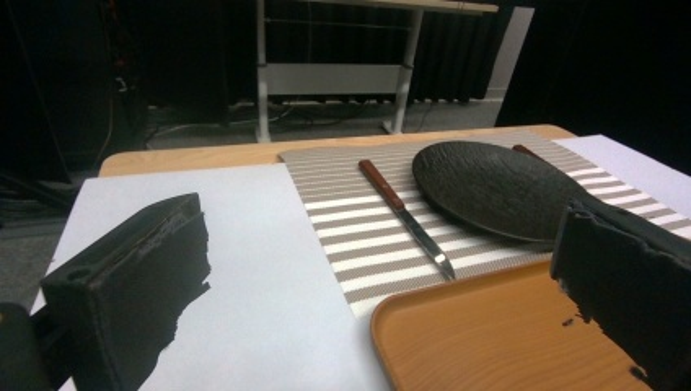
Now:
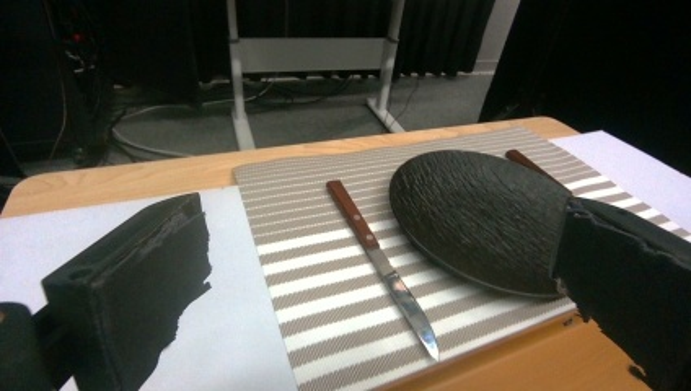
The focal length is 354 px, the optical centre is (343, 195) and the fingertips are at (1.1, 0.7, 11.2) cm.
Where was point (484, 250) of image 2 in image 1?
[492, 212]
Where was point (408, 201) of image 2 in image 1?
[428, 176]
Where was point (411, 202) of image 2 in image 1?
[430, 177]
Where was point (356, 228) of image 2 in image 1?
[385, 194]
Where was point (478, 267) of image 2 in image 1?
[488, 222]
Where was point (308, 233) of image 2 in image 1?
[345, 197]
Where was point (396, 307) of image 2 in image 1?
[420, 248]
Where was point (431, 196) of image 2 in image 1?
[447, 174]
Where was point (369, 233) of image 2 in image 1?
[396, 197]
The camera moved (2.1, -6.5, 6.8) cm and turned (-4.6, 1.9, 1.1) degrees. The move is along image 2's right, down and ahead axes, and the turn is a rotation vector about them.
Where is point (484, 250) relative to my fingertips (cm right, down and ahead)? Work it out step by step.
In image 1: (492, 212)
Lens distortion: small
With the camera's turn undone = (492, 212) rotated by (4.6, -1.9, -1.1) degrees = (478, 181)
Shift in y = 181 − 250 = -69 px
Pixels from centre = 181 − 195 = -14 px
Depth = (focal length × move down − pixels from centre × move ahead) ÷ shift = (354 × (-6.5) − (-14) × 6.8) ÷ (-69) = (-2301 − (-95.2)) ÷ (-69) = -2205.8 ÷ (-69) = 32.0 cm
Right of the camera = (x − centre x) × depth ÷ focal length = (484 − 343) × 32.0 ÷ 354 = 12.7 cm
Down from the camera = (y − centre y) × depth ÷ focal length = (250 − 195) × 32.0 ÷ 354 = 5.0 cm
Offset = (right, down, depth) − fingertips = (12.7, 5.0, 32.0) − (1.1, 0.7, 11.2) = (11.6, 4.3, 20.8) cm
Between the fingers? no
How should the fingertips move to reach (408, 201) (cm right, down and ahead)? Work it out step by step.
In image 1: (428, 176)
Lens distortion: small
With the camera's turn undone = (428, 176) rotated by (4.6, -1.9, -1.1) degrees = (416, 146)
Shift in y = 146 − 201 = -55 px
Pixels from centre = 146 − 195 = -49 px
Depth = (focal length × move down − pixels from centre × move ahead) ÷ shift = (354 × (-6.5) − (-49) × 6.8) ÷ (-55) = (-2301 − (-333.2)) ÷ (-55) = -1967.8 ÷ (-55) = 35.8 cm
Right of the camera = (x − centre x) × depth ÷ focal length = (408 − 343) × 35.8 ÷ 354 = 6.6 cm
Down from the camera = (y − centre y) × depth ÷ focal length = (201 − 195) × 35.8 ÷ 354 = 0.6 cm
Offset = (right, down, depth) − fingertips = (6.6, 0.6, 35.8) − (1.1, 0.7, 11.2) = (5.5, -0.1, 24.6) cm
Between the fingers? no
